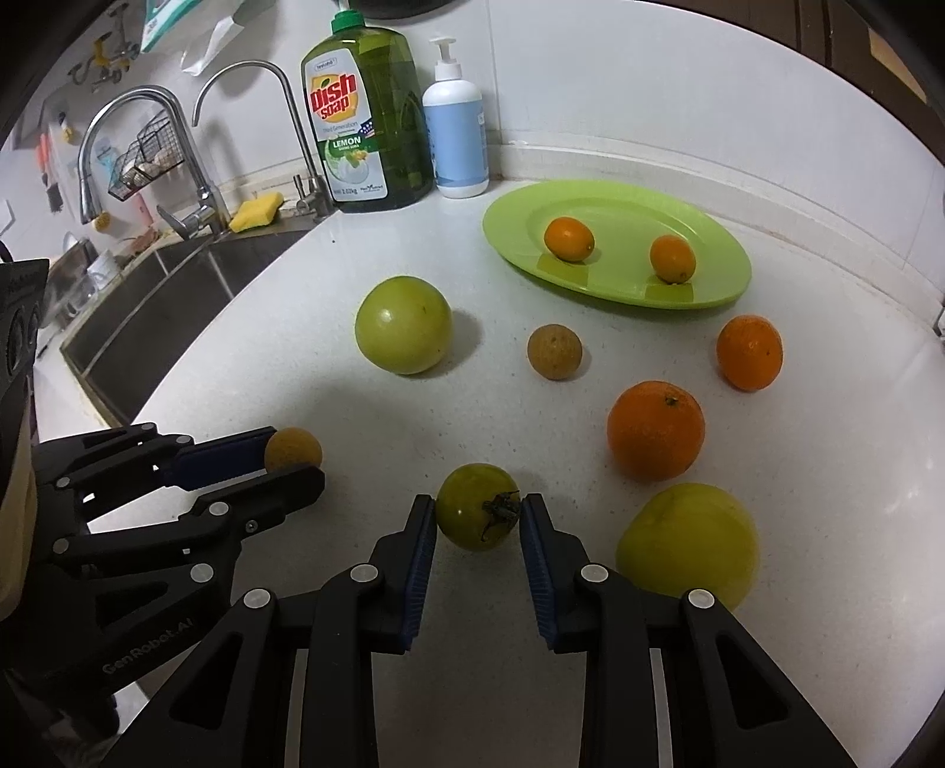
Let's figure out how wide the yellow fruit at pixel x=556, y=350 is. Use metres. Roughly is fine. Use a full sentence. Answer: Width-wise, the yellow fruit at pixel x=556, y=350 comes in at 0.03 m.
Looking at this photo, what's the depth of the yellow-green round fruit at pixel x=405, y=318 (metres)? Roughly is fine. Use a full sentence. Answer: From the viewpoint of this photo, the yellow-green round fruit at pixel x=405, y=318 is 0.16 m away.
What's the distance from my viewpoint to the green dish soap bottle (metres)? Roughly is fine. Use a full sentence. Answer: The green dish soap bottle sits 0.26 m from the camera.
